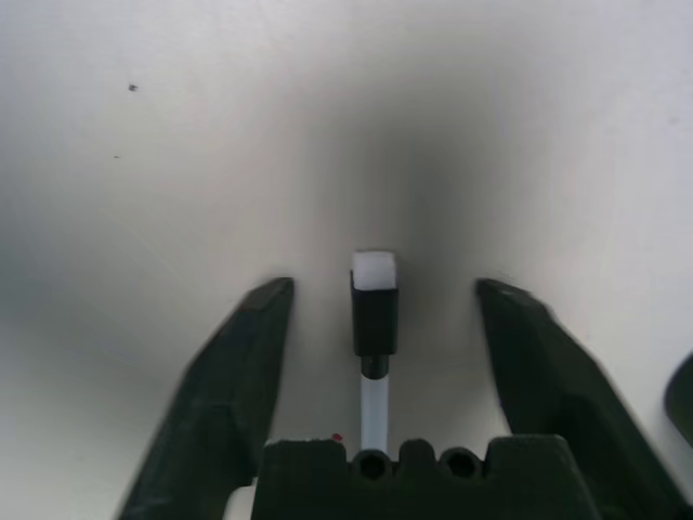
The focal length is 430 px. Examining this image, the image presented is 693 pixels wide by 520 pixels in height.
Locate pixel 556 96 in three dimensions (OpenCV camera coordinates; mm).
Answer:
(47, -35, 92)

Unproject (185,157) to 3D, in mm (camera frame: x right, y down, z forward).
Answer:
(-35, -23, 97)

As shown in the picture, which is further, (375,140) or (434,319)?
(434,319)

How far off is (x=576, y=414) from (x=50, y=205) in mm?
123

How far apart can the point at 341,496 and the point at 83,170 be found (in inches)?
3.52

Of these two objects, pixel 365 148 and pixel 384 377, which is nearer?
pixel 365 148

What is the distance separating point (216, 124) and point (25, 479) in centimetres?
15.1

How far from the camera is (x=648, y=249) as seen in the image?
0.110 metres

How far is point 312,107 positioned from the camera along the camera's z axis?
0.302 ft

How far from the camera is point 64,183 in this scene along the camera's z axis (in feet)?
0.325

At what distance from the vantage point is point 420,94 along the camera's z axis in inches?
3.59

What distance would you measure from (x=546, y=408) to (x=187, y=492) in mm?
66

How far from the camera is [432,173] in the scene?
0.327ft

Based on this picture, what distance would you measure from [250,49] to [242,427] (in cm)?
7.4

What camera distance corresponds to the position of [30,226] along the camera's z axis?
0.104m

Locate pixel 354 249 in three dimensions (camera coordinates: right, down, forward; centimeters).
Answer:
(0.3, -0.2, 10.9)

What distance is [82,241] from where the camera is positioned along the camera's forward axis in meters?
0.107

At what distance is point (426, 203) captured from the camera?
103mm

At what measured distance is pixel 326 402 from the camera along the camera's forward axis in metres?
0.136

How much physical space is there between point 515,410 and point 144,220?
9.9cm

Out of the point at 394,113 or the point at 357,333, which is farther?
the point at 357,333
